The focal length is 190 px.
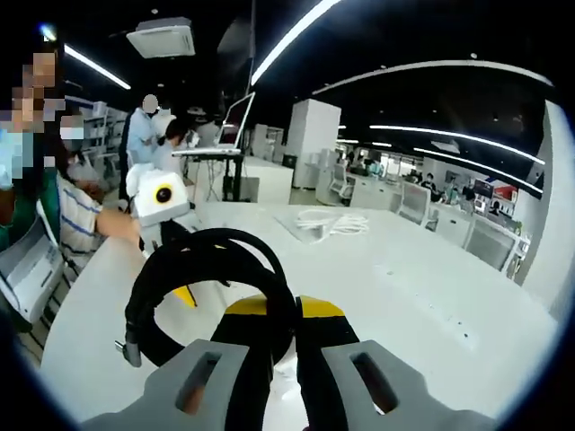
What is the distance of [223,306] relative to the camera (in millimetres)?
222

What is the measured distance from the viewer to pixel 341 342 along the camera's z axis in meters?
0.06

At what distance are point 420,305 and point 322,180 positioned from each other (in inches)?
153.67

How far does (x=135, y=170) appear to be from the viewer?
0.19 metres

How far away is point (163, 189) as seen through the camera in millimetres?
203

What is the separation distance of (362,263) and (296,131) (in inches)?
187.80

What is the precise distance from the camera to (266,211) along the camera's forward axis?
632 mm

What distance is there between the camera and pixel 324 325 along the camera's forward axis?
0.08 meters

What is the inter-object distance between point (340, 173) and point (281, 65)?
256.2cm

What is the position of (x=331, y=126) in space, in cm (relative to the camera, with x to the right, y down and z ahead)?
(118.0, -230.2, 444.3)

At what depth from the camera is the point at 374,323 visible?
22.6 cm

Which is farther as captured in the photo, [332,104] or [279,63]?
[332,104]

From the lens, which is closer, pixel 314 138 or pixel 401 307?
pixel 401 307

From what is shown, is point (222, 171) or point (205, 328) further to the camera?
point (222, 171)

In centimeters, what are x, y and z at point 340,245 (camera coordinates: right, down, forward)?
(13.9, 7.8, 47.4)

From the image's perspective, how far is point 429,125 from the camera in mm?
3283

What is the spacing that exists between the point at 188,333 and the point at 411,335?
0.30 metres
